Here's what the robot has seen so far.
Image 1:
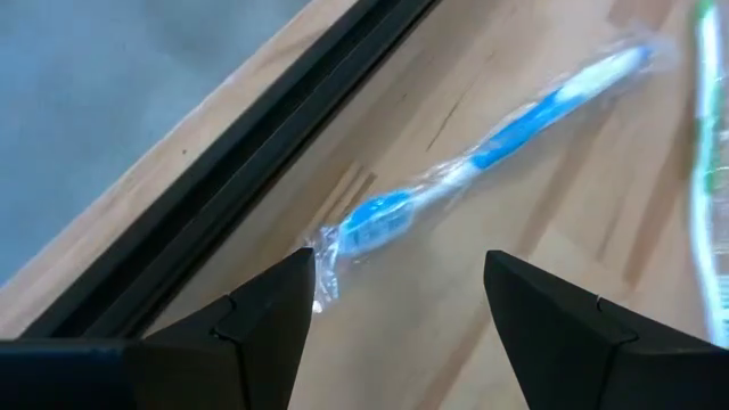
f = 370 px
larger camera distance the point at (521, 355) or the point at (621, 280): point at (621, 280)
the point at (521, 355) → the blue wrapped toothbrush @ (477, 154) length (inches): 3.4
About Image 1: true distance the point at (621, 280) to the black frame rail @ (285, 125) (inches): 5.7
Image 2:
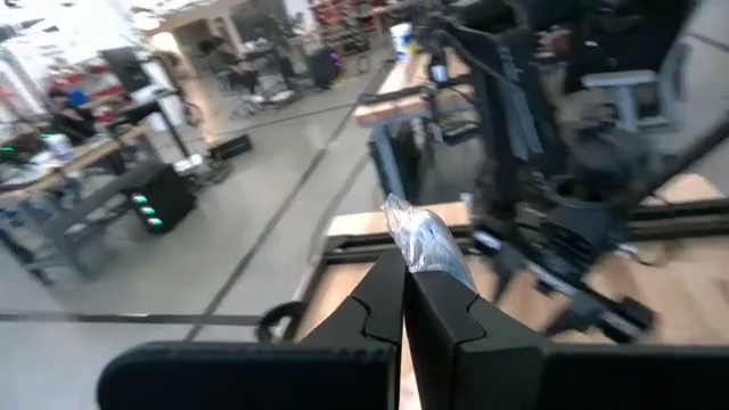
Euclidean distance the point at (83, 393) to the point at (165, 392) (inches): 108.2
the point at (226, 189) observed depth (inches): 154.3
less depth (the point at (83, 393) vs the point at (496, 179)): point at (496, 179)
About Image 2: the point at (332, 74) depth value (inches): 207.8
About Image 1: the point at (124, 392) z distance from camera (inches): 1.4
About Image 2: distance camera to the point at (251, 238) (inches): 114.5
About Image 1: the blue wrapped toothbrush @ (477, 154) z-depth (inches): 5.9
